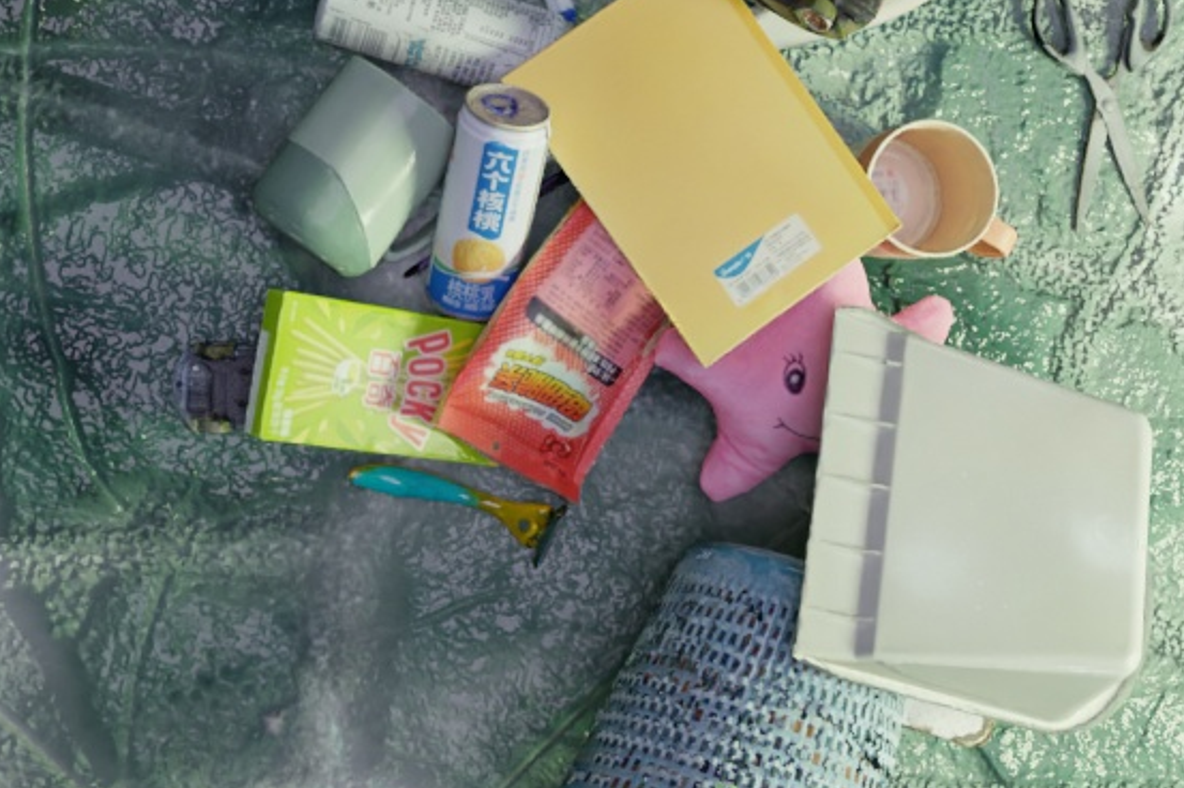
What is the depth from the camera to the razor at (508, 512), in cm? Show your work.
Edge pixels: (349, 480), (556, 529)
True size parallel to the image plane ≈ 12.8 cm
Size in pixels = √((556 − 349)² + (529 − 480)²) = 213 px
Focal length ≈ 1960 px
Depth = focal length × true size ÷ size in pixels = 1960 × 12.8 ÷ 213 = 117.8 cm
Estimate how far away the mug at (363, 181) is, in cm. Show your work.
Edge pixels: (413, 91), (298, 245)
True size parallel to the image plane ≈ 11.2 cm
Size in pixels = √((413 − 298)² + (245 − 91)²) = 192 px
Depth = focal length × true size ÷ size in pixels = 1960 × 11.2 ÷ 192 = 114.3 cm
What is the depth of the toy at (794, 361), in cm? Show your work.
Edge pixels: (699, 393), (950, 303)
True size parallel to the image plane ≈ 16.5 cm
Size in pixels = √((950 − 699)² + (393 − 303)²) = 267 px
Depth = focal length × true size ÷ size in pixels = 1960 × 16.5 ÷ 267 = 121.1 cm
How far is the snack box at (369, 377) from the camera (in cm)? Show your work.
Edge pixels: (246, 432), (491, 462)
True size parallel to the image plane ≈ 14.4 cm
Size in pixels = √((491 − 246)² + (462 − 432)²) = 247 px
Depth = focal length × true size ÷ size in pixels = 1960 × 14.4 ÷ 247 = 114.3 cm
